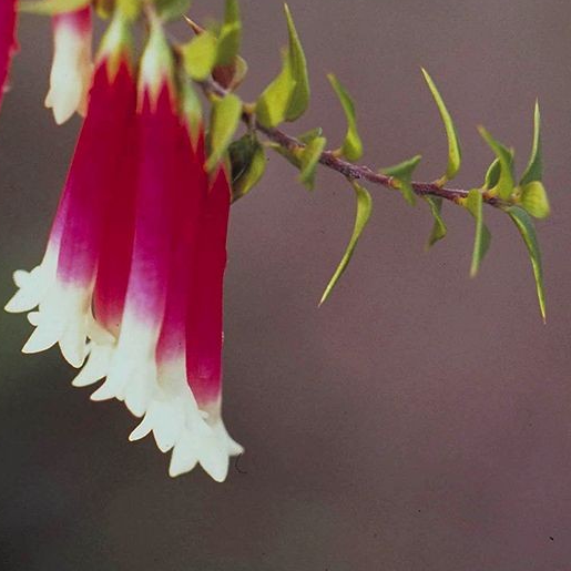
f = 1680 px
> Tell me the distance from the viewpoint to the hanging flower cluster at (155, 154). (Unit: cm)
10.1 cm.
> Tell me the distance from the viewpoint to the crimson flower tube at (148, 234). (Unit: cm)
10.2 cm.
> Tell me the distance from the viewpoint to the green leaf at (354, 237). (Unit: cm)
10.8 cm.
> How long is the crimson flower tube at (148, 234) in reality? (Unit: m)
Somewhere around 0.023 m.
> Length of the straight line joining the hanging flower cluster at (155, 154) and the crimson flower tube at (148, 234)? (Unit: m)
The distance is about 0.005 m.
